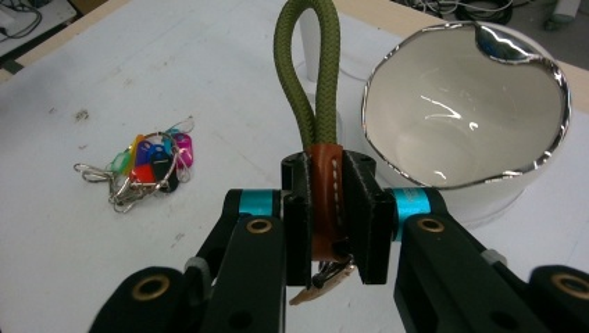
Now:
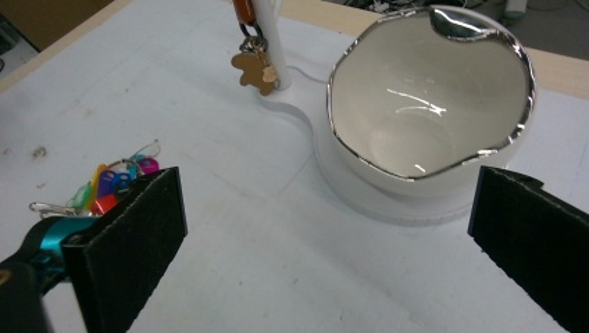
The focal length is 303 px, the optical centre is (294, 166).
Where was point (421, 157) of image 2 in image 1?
[444, 166]
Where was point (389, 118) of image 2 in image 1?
[418, 123]
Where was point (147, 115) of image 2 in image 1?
[184, 91]
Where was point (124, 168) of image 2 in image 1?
[159, 140]
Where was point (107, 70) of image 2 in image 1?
[148, 41]
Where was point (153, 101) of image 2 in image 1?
[190, 78]
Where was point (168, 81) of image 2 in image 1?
[206, 59]
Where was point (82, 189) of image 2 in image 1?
[121, 155]
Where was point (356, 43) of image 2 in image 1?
[397, 49]
